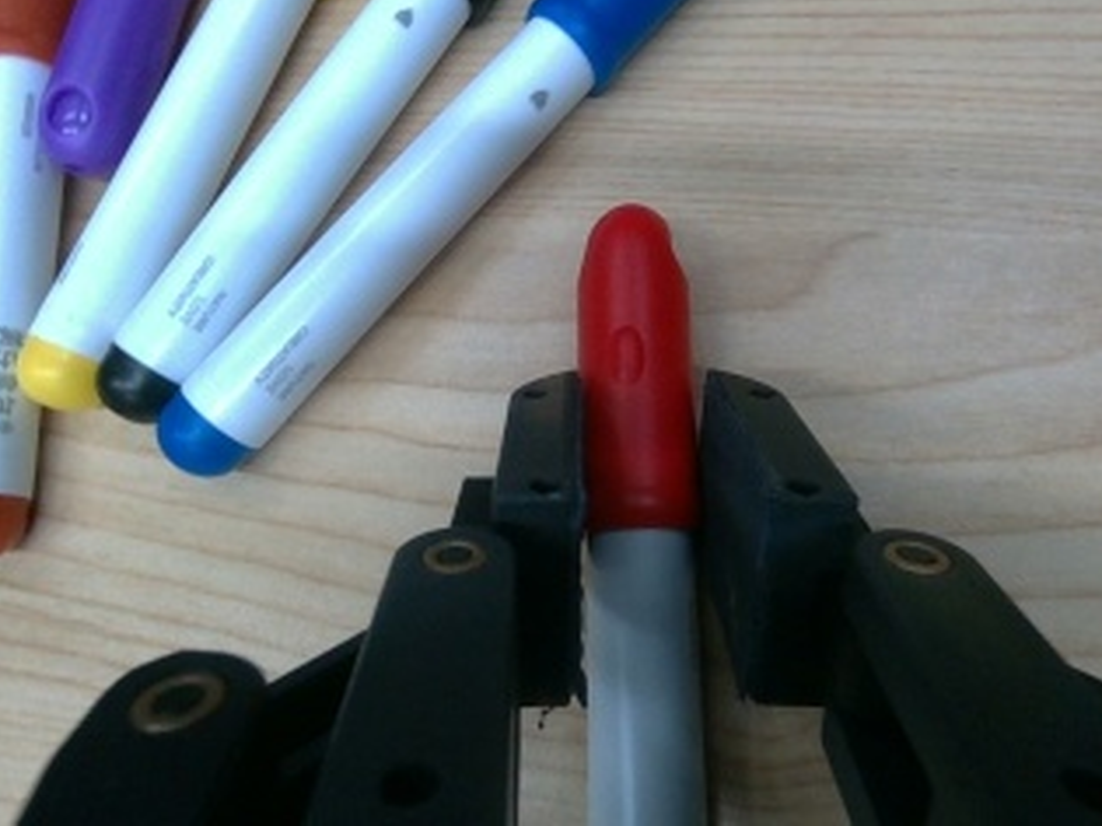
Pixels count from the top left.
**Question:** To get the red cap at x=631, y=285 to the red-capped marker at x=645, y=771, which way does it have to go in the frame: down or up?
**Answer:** Down.

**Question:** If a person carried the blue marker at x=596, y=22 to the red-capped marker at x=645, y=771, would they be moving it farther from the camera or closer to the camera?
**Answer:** Closer.

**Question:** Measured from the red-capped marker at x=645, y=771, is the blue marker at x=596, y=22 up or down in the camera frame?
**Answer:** Up.

